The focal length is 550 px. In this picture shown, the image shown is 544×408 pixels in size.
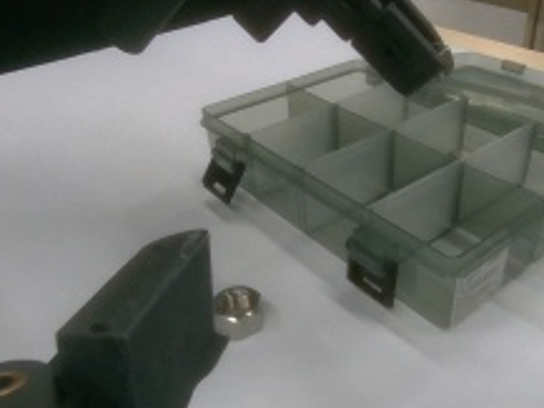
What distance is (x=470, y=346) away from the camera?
0.214m

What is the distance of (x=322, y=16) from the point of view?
21.0cm

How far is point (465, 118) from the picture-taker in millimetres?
325

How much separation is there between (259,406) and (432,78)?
15.6 centimetres

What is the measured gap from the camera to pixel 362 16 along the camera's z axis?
8.56 inches

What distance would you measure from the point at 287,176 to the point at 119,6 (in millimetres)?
107

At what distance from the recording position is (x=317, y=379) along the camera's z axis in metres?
0.210

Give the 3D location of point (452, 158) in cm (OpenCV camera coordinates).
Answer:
(8.9, -2.2, 26.0)

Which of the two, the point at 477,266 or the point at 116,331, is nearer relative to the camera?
the point at 116,331

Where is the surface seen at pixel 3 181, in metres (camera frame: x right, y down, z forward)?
(-0.166, -0.013, 0.366)

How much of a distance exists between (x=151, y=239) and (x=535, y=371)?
200 millimetres

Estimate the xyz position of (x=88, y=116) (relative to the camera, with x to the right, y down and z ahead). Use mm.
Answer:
(-137, -66, 438)

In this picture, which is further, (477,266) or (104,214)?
(104,214)

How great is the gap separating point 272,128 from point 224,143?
0.090 ft

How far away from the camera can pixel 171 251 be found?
0.299ft

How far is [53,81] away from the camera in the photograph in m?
0.506

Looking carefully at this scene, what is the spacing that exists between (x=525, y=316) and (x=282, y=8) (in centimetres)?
16.4

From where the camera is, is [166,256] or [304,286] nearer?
[166,256]

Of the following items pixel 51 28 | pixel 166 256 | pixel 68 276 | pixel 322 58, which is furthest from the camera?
pixel 51 28

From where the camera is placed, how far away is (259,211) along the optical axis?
31.1cm

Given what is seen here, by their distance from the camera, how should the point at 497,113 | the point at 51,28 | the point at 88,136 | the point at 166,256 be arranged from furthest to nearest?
the point at 51,28 → the point at 88,136 → the point at 497,113 → the point at 166,256

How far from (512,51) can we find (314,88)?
0.303m

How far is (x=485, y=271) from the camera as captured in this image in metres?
0.212
